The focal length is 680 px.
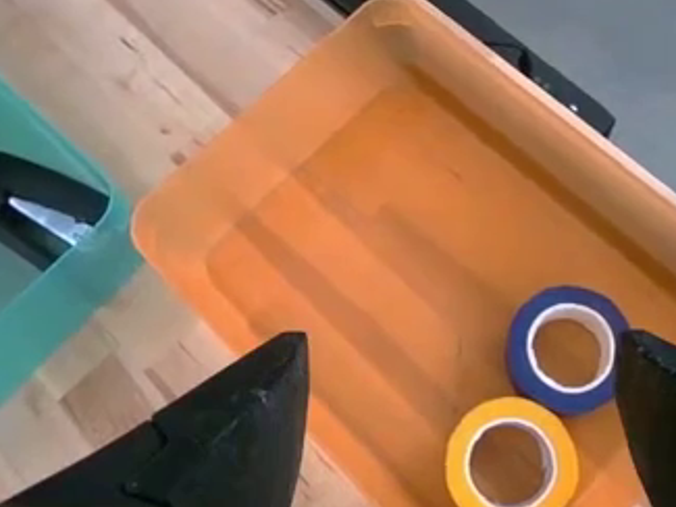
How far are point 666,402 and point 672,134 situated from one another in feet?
4.416

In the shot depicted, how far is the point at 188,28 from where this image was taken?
0.449 meters

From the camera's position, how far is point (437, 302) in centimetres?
36.3

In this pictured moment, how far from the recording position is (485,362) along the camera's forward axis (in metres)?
0.349

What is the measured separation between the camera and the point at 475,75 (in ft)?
1.148

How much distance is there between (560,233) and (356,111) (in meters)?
0.139

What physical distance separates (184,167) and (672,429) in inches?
11.29

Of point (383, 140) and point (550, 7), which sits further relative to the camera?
point (550, 7)

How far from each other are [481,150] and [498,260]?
2.60 inches

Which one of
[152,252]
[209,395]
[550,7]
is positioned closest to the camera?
[209,395]

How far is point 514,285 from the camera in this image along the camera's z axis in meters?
0.358

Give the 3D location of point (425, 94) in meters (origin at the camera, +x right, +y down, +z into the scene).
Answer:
(0.053, -0.095, 0.397)

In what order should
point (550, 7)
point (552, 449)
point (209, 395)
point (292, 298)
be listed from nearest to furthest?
point (209, 395), point (552, 449), point (292, 298), point (550, 7)

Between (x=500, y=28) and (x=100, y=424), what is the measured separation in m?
1.259

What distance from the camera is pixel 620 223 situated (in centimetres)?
34.1

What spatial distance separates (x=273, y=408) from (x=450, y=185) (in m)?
0.308

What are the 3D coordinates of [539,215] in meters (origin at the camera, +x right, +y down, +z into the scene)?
(0.112, -0.021, 0.365)

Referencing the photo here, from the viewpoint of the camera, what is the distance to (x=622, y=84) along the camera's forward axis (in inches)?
51.44

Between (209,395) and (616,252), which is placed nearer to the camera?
(209,395)

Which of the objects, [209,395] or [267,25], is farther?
[267,25]

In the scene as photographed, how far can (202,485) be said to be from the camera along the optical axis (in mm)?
66

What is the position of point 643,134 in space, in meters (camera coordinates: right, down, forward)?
(0.601, -0.235, 1.267)

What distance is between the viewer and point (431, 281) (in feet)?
1.204
